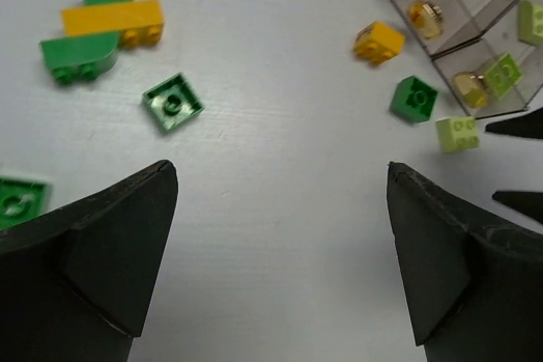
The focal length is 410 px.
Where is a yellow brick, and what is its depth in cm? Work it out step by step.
Position in the image: (138, 20)
Edges: (66, 30), (163, 21)
Span in pixels = sqrt((163 - 66)^2 + (30 - 21)^2) = 97 px
Physical span ≈ 6.2 cm
Distance = focal length * physical span / span in pixels = 410 * 6.2 / 97 = 26.2 cm
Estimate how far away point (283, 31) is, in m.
0.355
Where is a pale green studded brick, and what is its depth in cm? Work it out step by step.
Position in the image: (536, 18)
Edges: (535, 45), (538, 5)
Span in pixels = sqrt((538 - 535)^2 + (45 - 5)^2) = 40 px
Physical span ≈ 4.5 cm
Distance = focal length * physical span / span in pixels = 410 * 4.5 / 40 = 46.1 cm
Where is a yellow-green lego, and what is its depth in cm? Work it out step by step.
Position in the image: (458, 132)
Edges: (439, 137), (477, 131)
Span in pixels = sqrt((477 - 439)^2 + (137 - 131)^2) = 38 px
Physical span ≈ 3.7 cm
Distance = focal length * physical span / span in pixels = 410 * 3.7 / 38 = 39.9 cm
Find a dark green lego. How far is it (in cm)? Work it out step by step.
Position in the image: (413, 101)
Edges: (395, 93), (434, 106)
Span in pixels = sqrt((434 - 395)^2 + (106 - 93)^2) = 41 px
Physical span ≈ 3.8 cm
Distance = focal length * physical span / span in pixels = 410 * 3.8 / 41 = 38.0 cm
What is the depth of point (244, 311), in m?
0.308
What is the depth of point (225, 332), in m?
0.301
